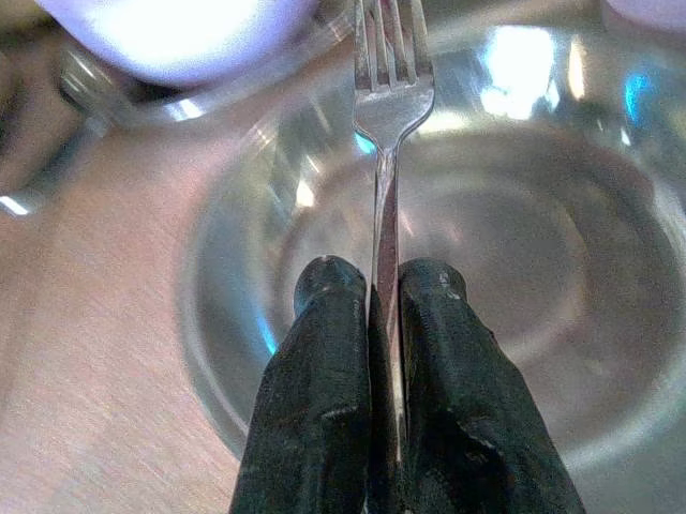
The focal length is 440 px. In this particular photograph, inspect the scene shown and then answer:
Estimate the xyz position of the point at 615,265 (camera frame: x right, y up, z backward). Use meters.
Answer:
(0.082, -0.001, -0.130)

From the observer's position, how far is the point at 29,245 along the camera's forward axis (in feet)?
0.660

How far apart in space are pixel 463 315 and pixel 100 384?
13.7cm

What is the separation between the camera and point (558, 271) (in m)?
0.133

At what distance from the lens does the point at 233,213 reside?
6.85 inches

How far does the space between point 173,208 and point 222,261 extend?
0.045 meters

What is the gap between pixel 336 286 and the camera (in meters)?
0.085

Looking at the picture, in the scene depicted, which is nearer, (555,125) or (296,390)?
(296,390)

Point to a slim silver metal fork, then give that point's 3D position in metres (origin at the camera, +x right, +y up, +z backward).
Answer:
(388,130), at (0.012, 0.037, -0.123)

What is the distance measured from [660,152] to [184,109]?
19.4cm

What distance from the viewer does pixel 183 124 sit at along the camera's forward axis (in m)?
0.214

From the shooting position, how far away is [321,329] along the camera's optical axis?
71 mm

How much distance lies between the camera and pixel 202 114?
0.205 m

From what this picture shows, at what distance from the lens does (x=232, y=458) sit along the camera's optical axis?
12.7 centimetres

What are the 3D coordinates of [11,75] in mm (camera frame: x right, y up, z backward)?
(-204, 113, -259)

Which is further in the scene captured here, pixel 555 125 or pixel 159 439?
pixel 555 125

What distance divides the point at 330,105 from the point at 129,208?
0.340ft

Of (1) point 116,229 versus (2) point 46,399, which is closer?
(2) point 46,399
